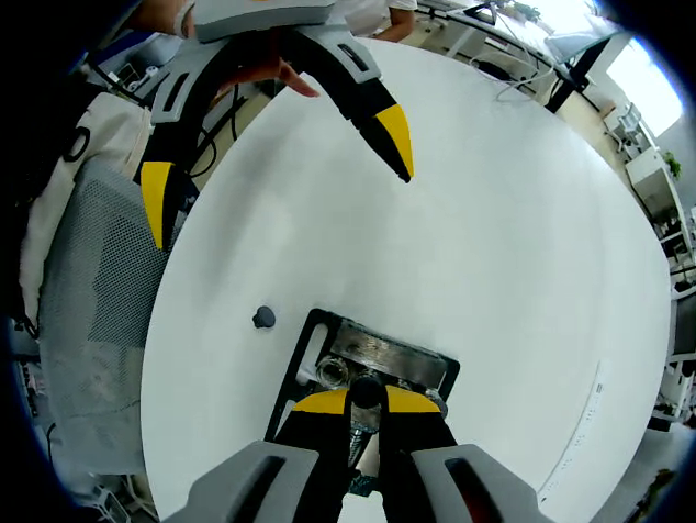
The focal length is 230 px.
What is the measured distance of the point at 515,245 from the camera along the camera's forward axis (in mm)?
198

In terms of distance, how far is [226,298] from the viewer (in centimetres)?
19.7

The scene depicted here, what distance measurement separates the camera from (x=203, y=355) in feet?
0.60

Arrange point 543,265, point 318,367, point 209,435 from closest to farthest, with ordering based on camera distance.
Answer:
1. point 318,367
2. point 209,435
3. point 543,265

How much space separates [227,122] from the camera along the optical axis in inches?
43.76

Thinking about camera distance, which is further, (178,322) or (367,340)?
(178,322)

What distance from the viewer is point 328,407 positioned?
7.9 centimetres

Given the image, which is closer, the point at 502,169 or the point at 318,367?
the point at 318,367

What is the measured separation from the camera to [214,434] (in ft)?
0.53

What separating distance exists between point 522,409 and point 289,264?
0.28 meters

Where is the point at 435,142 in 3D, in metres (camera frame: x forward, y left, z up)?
(0.232, -0.099, 0.141)

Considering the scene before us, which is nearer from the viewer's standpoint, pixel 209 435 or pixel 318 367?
pixel 318 367

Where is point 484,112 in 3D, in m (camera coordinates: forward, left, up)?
(0.249, -0.198, 0.228)

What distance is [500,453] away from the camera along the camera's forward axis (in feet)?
0.47

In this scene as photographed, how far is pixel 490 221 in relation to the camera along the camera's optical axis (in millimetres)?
206

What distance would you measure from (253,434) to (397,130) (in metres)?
0.28

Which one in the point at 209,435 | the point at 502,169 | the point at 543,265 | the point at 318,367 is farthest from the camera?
the point at 502,169

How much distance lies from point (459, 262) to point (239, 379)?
0.760ft

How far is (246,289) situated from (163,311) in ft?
0.39

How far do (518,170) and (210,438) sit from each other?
1.586 feet

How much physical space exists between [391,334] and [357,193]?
0.13 metres

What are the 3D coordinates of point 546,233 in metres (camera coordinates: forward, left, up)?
(0.201, -0.234, 0.039)

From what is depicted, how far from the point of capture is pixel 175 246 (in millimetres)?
214
